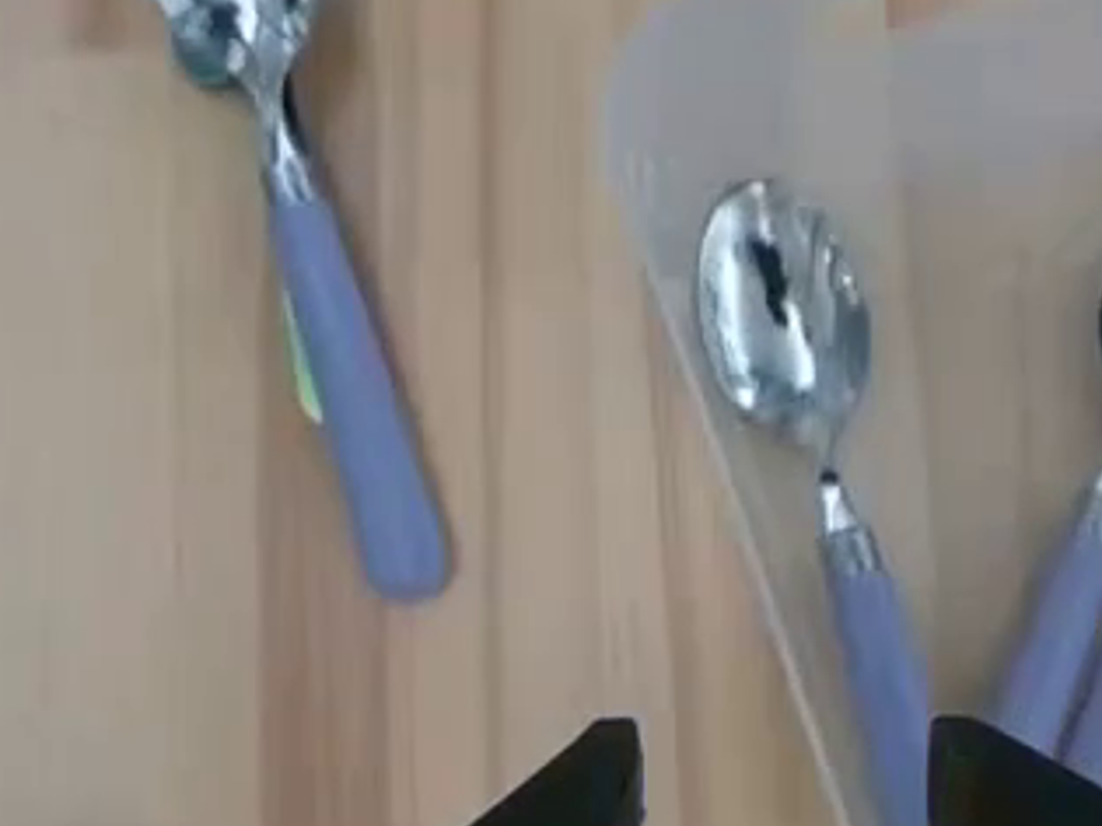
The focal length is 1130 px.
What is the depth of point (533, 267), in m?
0.248
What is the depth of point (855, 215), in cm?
24.8
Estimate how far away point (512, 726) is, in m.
0.240
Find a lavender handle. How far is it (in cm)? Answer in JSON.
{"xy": [365, 418], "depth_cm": 23.7}
